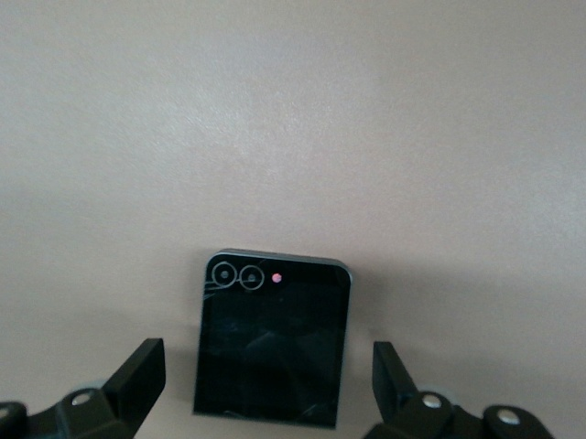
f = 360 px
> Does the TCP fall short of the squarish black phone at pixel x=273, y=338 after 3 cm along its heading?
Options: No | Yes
No
